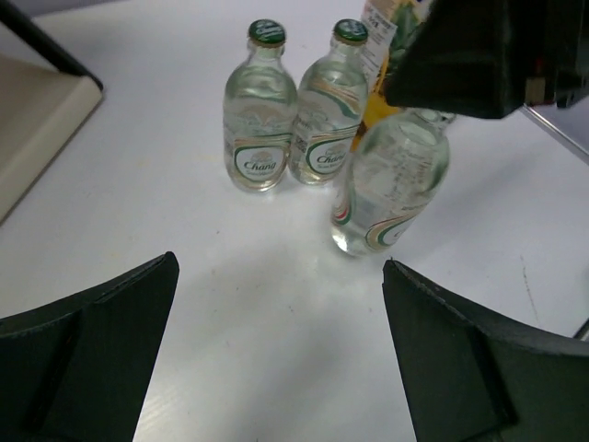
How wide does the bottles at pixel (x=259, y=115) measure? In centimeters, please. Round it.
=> About 6cm.
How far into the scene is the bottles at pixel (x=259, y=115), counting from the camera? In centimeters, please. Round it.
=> It's roughly 29cm from the lens.
